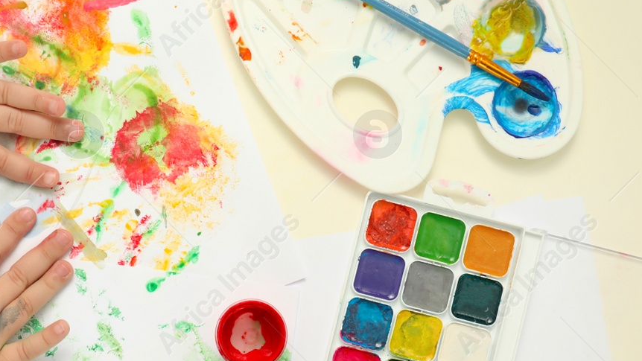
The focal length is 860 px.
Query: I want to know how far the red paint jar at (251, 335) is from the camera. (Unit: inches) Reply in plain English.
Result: Seen from the camera, the red paint jar at (251, 335) lies at a depth of 16.2 in.
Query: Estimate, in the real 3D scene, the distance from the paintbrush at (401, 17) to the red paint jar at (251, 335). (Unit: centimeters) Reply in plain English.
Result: The distance of the paintbrush at (401, 17) from the red paint jar at (251, 335) is about 16.5 cm.
